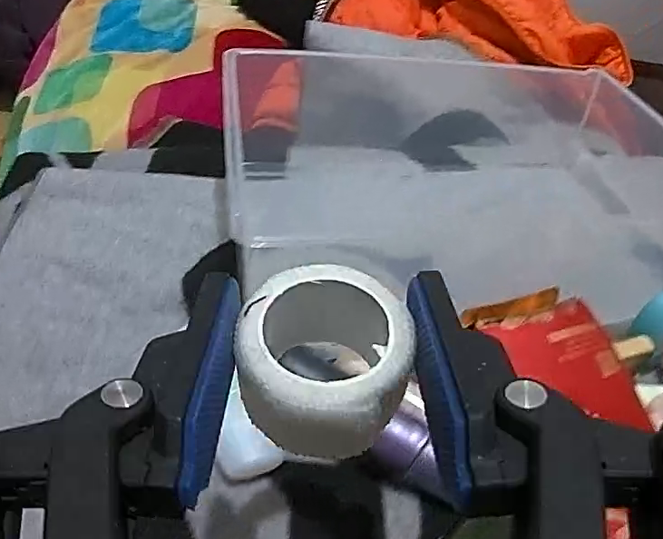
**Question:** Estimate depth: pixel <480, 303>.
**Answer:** 22.8 centimeters, roughly.

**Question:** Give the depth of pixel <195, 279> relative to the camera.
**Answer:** The depth is 25.3 centimeters.

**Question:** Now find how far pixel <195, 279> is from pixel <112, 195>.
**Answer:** I'd say 7.7 centimeters.

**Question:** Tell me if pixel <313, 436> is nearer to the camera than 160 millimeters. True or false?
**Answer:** True

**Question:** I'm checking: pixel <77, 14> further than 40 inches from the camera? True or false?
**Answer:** False

